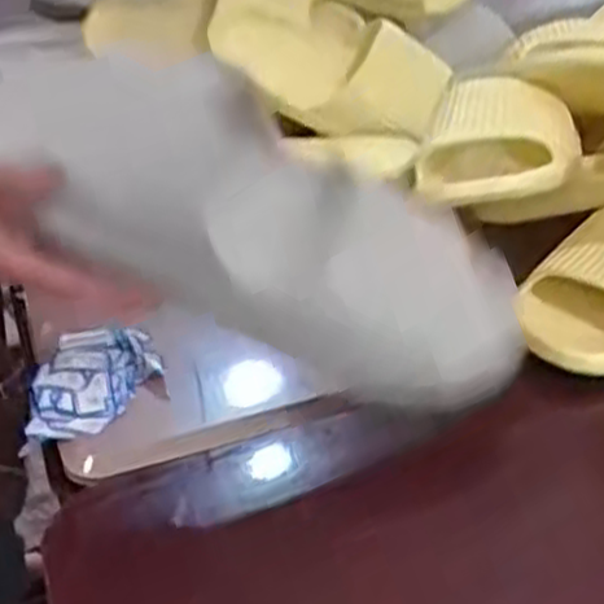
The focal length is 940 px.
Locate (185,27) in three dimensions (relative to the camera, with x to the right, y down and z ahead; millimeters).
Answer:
(-125, -295, 1018)

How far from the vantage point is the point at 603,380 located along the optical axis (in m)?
0.556

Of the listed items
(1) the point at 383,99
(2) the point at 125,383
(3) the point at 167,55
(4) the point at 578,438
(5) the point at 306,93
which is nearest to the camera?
(4) the point at 578,438

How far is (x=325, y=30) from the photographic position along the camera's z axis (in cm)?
88.7

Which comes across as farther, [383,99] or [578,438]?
[383,99]

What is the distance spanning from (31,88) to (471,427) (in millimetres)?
603

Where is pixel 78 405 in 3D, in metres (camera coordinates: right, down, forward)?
(-0.137, 0.063, 0.580)

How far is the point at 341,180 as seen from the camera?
522 millimetres

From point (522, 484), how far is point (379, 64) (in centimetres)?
40.3

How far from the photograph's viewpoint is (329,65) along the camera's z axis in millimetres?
893

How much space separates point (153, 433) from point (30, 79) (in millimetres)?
504

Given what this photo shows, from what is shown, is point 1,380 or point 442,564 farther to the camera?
point 1,380

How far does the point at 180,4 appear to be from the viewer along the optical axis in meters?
0.978

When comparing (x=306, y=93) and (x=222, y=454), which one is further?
(x=306, y=93)

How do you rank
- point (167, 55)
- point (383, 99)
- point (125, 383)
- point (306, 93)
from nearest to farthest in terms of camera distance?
point (125, 383)
point (383, 99)
point (306, 93)
point (167, 55)

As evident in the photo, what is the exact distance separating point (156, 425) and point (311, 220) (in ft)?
0.504

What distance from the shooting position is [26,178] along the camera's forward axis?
16.93 inches

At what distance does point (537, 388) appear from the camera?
54.1 centimetres

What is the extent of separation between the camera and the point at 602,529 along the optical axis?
541mm

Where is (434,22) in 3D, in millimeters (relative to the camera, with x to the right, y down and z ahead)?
(128, -268, 901)

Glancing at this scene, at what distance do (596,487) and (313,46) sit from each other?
1.713 ft

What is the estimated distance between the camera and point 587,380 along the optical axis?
55.0 centimetres

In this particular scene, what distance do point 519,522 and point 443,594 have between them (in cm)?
6.1
